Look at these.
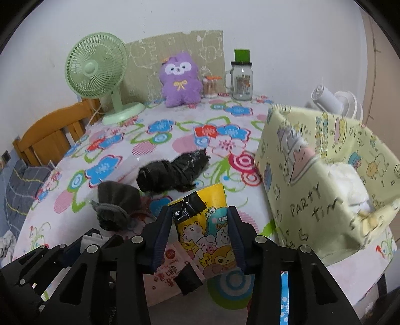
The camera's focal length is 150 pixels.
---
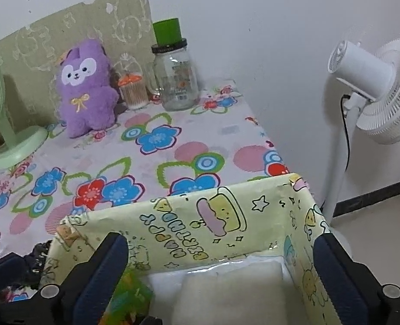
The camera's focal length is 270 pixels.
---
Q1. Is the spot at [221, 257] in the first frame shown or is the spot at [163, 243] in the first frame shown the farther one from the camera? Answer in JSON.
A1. {"result": "spot at [221, 257] in the first frame shown"}

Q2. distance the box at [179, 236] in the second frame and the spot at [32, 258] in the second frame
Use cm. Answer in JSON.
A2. {"result_cm": 19.9}

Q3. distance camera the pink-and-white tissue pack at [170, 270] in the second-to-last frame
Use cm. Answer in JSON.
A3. {"result_cm": 9.5}

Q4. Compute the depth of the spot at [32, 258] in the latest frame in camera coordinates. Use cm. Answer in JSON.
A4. {"result_cm": 25.8}

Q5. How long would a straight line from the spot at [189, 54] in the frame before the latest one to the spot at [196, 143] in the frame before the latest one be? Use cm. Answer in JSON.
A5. {"result_cm": 44.3}

